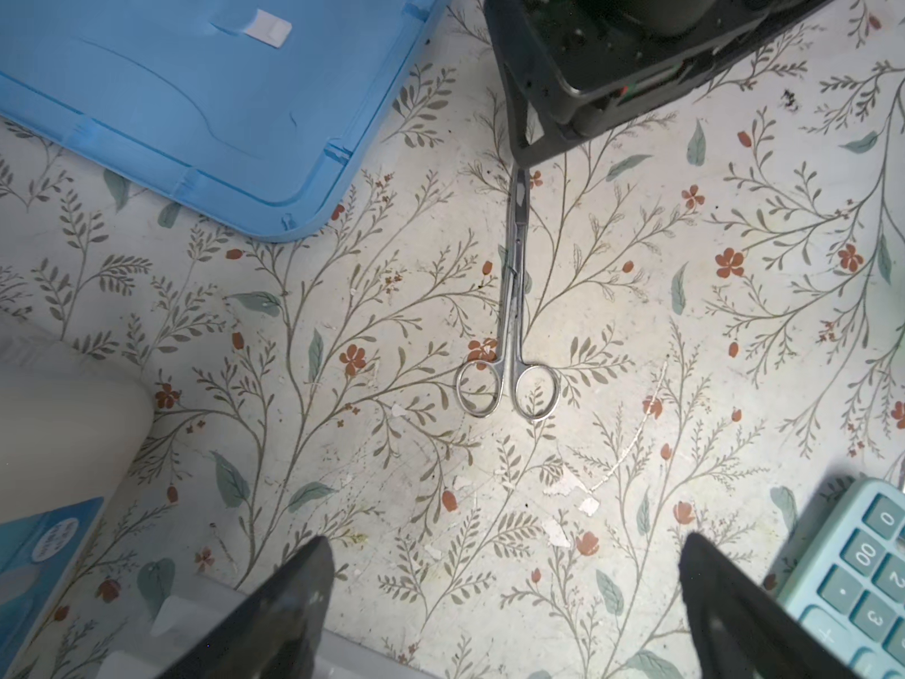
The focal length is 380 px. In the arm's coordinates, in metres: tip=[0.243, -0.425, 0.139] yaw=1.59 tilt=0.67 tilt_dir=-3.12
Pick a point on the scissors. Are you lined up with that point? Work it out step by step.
Scissors: at (510, 321)
Spot straight below the gripper: (500, 484)
Error right in the picture: about 0.006 m
Error up in the picture: about 0.087 m
Picture right, in the arm's axes = (cos(yaw), sin(yaw)) = (cos(1.59), sin(1.59)) = (-0.019, 1.000)
Picture up, in the arm's axes = (-sin(yaw), cos(yaw)) = (-1.000, -0.019)
Move = error right * picture right + error up * picture up = 0.006 * (-0.019, 1.000) + 0.087 * (-1.000, -0.019) = (-0.087, 0.004) m
Target = tip + move = (0.243, -0.425) + (-0.087, 0.004) = (0.156, -0.421) m
Length of the move = sqrt((-0.087)^2 + 0.004^2) = 0.087 m
Lined up (within 0.02 m)? 0.087 >= 0.02, so no
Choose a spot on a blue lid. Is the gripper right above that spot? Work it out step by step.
Blue lid: at (238, 123)
Spot straight below the gripper: (500, 484)
Error right in the picture: about -0.164 m
Error up in the picture: about 0.203 m
Picture right, in the arm's axes = (cos(yaw), sin(yaw)) = (cos(1.59), sin(1.59)) = (-0.019, 1.000)
Picture up, in the arm's axes = (-sin(yaw), cos(yaw)) = (-1.000, -0.019)
Move = error right * picture right + error up * picture up = -0.164 * (-0.019, 1.000) + 0.203 * (-1.000, -0.019) = (-0.200, -0.168) m
Target = tip + move = (0.243, -0.425) + (-0.200, -0.168) = (0.043, -0.593) m
Length of the move = sqrt((-0.200)^2 + (-0.168)^2) = 0.261 m
Lined up (within 0.02 m)? 0.261 >= 0.02, so no
